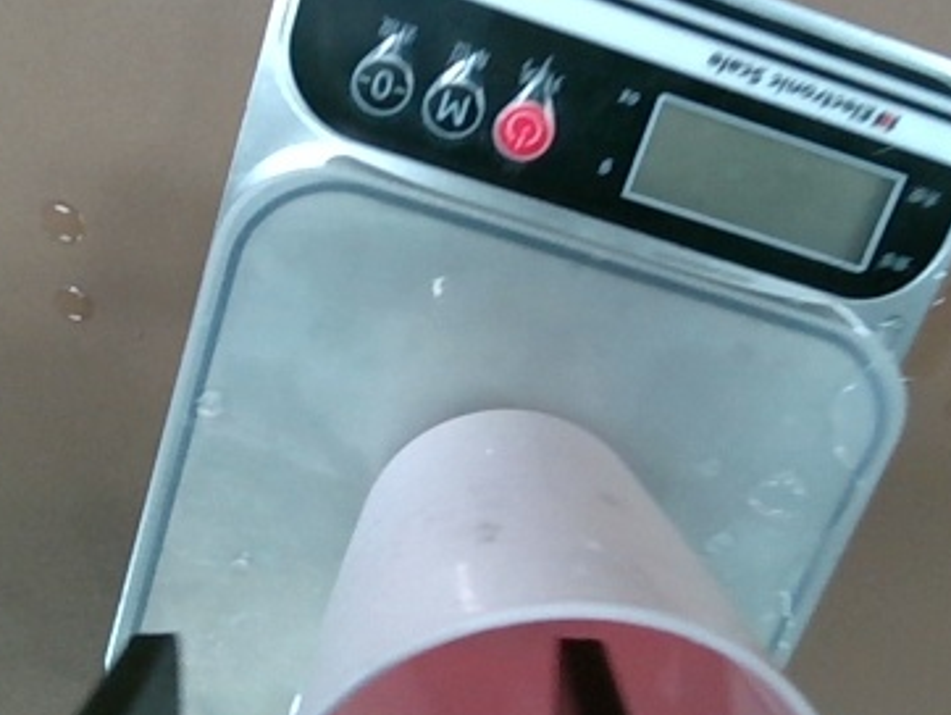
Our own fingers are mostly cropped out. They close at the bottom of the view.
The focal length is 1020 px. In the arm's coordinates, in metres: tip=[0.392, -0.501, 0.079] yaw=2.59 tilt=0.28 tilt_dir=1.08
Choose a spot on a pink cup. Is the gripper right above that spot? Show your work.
Pink cup: at (505, 529)
Going straight down, the gripper lands at: (375, 523)
Error right in the image ≈ 0.022 m
Error up in the image ≈ 0.029 m
Image right, in the arm's axes = (cos(yaw), sin(yaw)) = (cos(2.59), sin(2.59)) = (-0.852, 0.524)
Image up, in the arm's axes = (-sin(yaw), cos(yaw)) = (-0.524, -0.852)
Move = error right × image right + error up × image up = 0.022 × (-0.852, 0.524) + 0.029 × (-0.524, -0.852) = (-0.034, -0.013) m
New position = tip + move = (0.392, -0.501) + (-0.034, -0.013) = (0.358, -0.514) m
Length of the move = √((-0.034)² + (-0.013)²) = 0.036 m
Lined up (within 0.02 m)? 0.036 ≥ 0.02, so no
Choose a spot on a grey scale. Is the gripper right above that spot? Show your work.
Grey scale: at (371, 374)
Going straight down, the gripper lands at: (375, 523)
Error right in the image ≈ -0.001 m
Error up in the image ≈ 0.031 m
Image right, in the arm's axes = (cos(yaw), sin(yaw)) = (cos(2.59), sin(2.59)) = (-0.852, 0.524)
Image up, in the arm's axes = (-sin(yaw), cos(yaw)) = (-0.524, -0.852)
Move = error right × image right + error up × image up = -0.001 × (-0.852, 0.524) + 0.031 × (-0.524, -0.852) = (-0.015, -0.027) m
New position = tip + move = (0.392, -0.501) + (-0.015, -0.027) = (0.377, -0.528) m
Length of the move = √((-0.015)² + (-0.027)²) = 0.031 m
Lined up (within 0.02 m)? 0.031 ≥ 0.02, so no
